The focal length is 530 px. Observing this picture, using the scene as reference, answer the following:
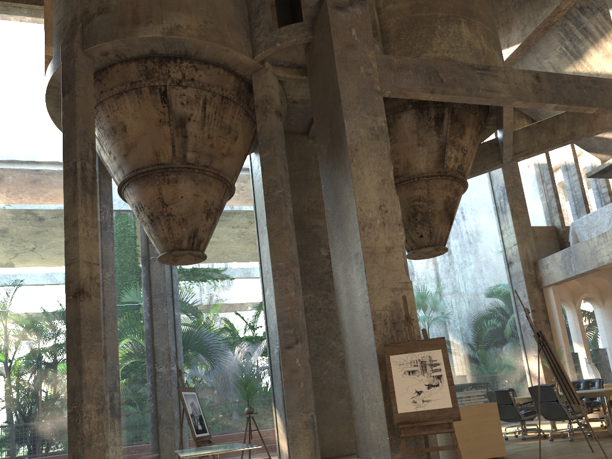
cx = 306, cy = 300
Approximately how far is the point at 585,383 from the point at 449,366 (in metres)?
5.70

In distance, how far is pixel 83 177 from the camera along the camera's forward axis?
23.6 ft

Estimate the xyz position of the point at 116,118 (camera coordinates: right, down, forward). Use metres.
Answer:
(-2.95, -2.85, 8.20)

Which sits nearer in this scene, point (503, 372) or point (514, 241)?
point (514, 241)

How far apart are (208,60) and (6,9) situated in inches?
1484

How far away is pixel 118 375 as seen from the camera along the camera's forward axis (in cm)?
962

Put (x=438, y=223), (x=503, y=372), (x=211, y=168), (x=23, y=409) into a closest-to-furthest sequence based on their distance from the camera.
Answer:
1. (x=211, y=168)
2. (x=438, y=223)
3. (x=23, y=409)
4. (x=503, y=372)

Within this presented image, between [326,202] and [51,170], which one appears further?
[51,170]

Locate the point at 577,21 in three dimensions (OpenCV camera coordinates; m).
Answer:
(6.38, -6.56, 12.34)

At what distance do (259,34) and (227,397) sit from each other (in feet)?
113

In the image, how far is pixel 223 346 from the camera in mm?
39985

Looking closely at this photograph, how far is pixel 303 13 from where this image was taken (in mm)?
7966

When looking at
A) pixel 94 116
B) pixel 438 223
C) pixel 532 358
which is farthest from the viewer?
pixel 532 358

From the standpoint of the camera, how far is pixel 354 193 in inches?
264

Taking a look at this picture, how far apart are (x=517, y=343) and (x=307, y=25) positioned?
49259 millimetres

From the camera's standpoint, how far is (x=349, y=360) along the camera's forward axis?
7.09 metres

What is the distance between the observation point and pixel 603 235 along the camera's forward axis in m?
11.7

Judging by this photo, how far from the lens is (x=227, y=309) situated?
51.9 meters

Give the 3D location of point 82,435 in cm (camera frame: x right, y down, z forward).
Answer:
(-274, 165, 642)

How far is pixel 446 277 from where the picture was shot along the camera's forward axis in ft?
181

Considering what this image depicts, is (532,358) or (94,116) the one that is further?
(532,358)

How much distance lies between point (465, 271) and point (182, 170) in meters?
50.6

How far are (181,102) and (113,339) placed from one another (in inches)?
173
